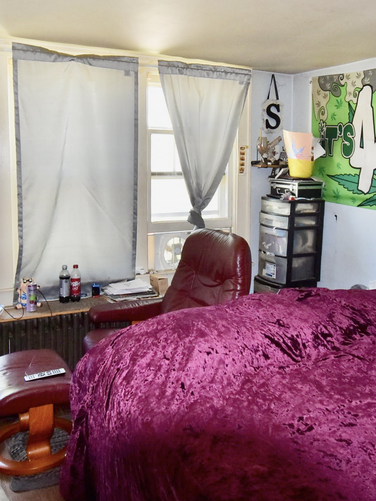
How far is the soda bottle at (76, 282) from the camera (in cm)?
283.1
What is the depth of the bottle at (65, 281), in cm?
277.0
